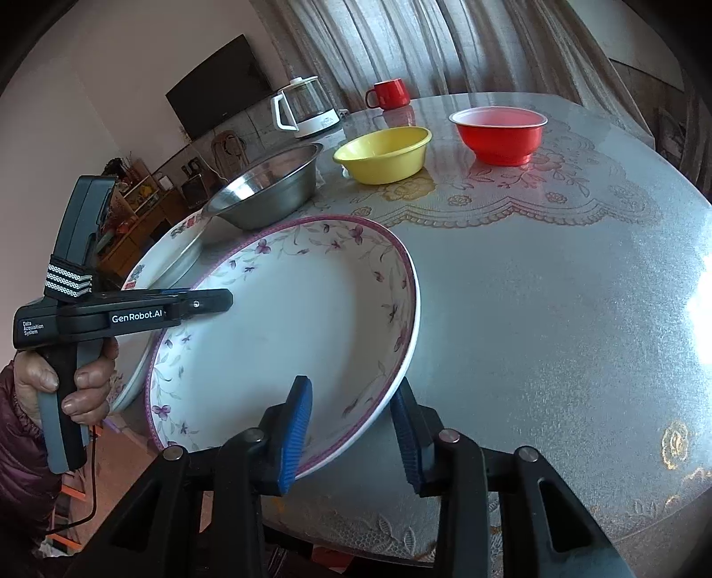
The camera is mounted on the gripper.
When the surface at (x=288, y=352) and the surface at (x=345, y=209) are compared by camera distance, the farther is the surface at (x=345, y=209).
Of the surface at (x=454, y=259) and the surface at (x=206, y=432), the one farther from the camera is the surface at (x=454, y=259).
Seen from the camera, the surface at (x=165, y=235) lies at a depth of 0.389 meters.
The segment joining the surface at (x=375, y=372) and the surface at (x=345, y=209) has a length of 0.188 meters.
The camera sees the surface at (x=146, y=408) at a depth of 0.138 meters.
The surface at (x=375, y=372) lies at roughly 0.130 meters from the camera.
